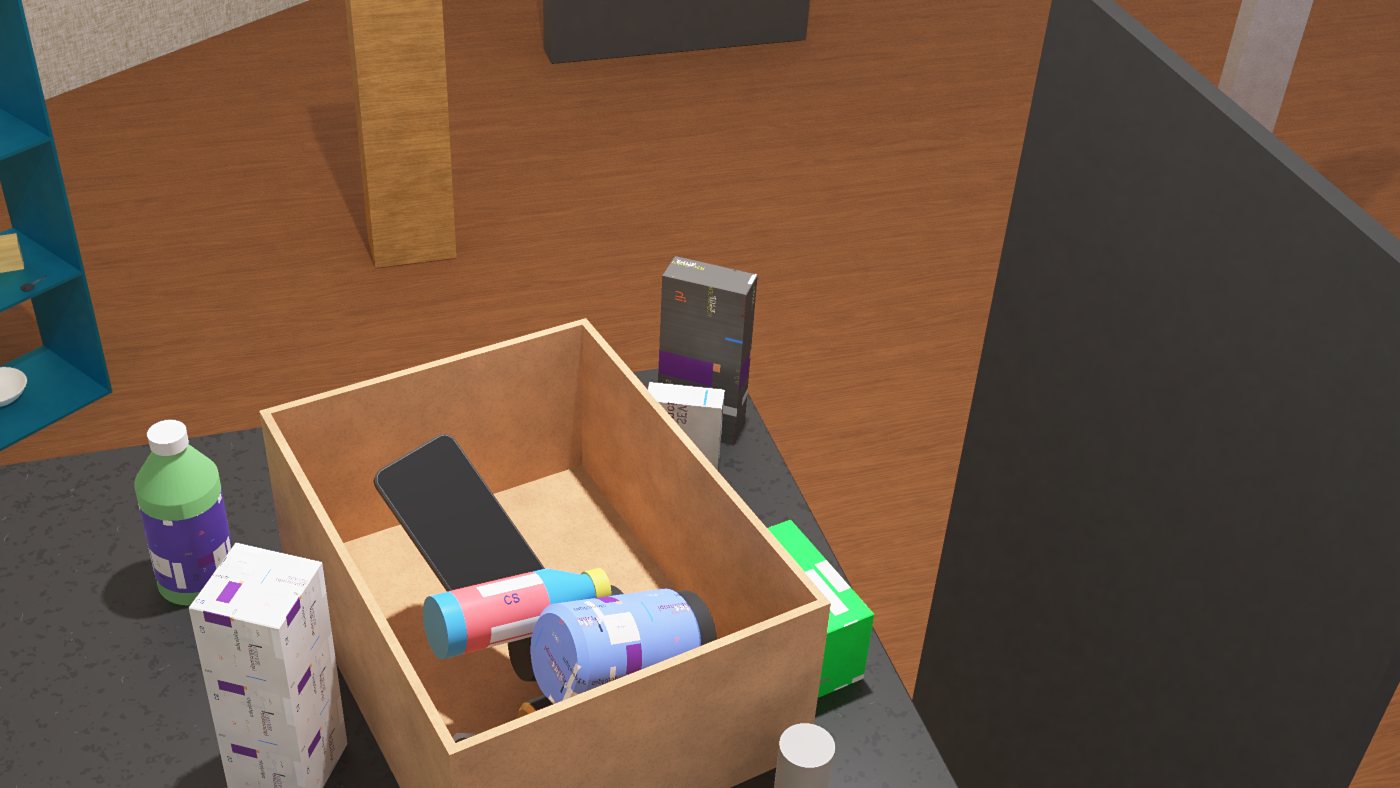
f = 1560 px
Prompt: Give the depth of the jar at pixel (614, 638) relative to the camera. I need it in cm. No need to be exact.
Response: Roughly 111 centimetres.

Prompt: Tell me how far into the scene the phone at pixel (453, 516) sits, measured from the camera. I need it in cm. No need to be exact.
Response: Approximately 124 centimetres.

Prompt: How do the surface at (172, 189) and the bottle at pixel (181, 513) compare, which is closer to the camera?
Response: Closer: the bottle at pixel (181, 513)

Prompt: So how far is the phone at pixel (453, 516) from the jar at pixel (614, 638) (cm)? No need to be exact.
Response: About 20 centimetres.

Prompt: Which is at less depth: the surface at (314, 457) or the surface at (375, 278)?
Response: Closer: the surface at (314, 457)

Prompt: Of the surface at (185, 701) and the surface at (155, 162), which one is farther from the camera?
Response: The surface at (155, 162) is the more distant one.

